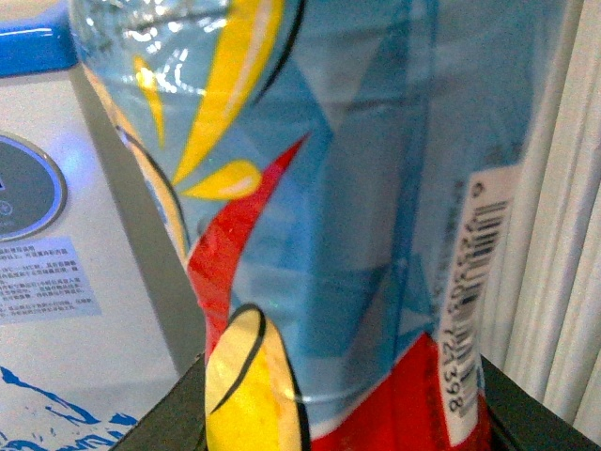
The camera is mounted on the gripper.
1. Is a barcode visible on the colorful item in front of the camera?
Yes, a barcode is visible on the item.
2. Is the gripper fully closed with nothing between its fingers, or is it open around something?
It is open around a colorful item that sits between its fingers.
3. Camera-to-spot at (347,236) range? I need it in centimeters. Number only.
5.8
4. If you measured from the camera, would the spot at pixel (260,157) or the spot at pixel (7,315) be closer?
spot at pixel (260,157)
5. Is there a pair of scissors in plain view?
No, there are no scissors in plain view.
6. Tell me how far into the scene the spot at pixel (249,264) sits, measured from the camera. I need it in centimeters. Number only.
6.1
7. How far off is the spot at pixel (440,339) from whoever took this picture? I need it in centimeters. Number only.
6.9
